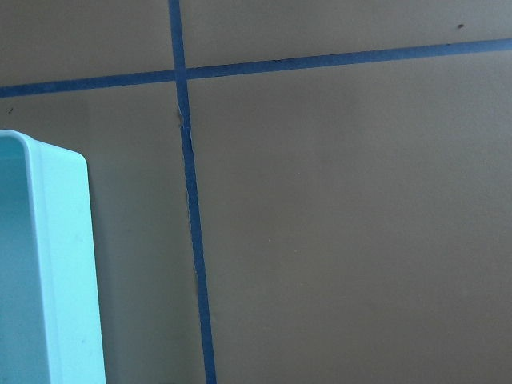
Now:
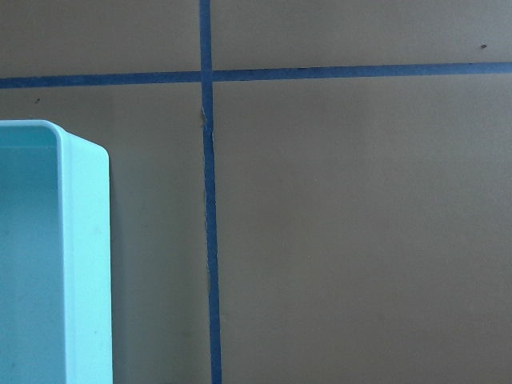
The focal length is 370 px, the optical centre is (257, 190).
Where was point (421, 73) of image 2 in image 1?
[398, 57]
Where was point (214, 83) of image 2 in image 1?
[188, 81]
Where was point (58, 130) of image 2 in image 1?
[25, 139]
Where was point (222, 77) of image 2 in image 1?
[196, 74]
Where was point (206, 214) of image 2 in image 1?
[189, 215]
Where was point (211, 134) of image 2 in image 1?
[189, 133]
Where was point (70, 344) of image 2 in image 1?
[53, 356]
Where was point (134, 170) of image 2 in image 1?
[114, 175]
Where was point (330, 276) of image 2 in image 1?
[318, 269]
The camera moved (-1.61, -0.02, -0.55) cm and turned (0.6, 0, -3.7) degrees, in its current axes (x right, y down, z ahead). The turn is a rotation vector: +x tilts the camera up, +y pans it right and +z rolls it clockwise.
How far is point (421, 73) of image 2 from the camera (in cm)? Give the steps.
Same point in image 1: (398, 57)
Lens distortion: small
Without the rotation = (398, 57) rotated by (-0.6, 0, 3.7) degrees = (406, 71)
Parallax in x = 406 - 421 = -15 px
Pixels from centre = 406 - 257 = 149 px
Depth = (focal length * move right - pixels from centre * move ahead) / parallax = (370 * (-1.61) - 149 * (-0.55)) / (-15) = (-595.7 - (-81.95)) / (-15) = -513.75 / (-15) = 34.2 cm
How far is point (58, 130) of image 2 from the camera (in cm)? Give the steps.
Same point in image 1: (25, 139)
Lens distortion: small
Without the rotation = (25, 139) rotated by (-0.6, 0, 3.7) degrees = (29, 128)
Parallax in x = 29 - 58 = -29 px
Pixels from centre = 29 - 257 = -228 px
Depth = (focal length * move right - pixels from centre * move ahead) / parallax = (370 * (-1.61) - (-228) * (-0.55)) / (-29) = (-595.7 - 125.4) / (-29) = -721.1 / (-29) = 24.9 cm
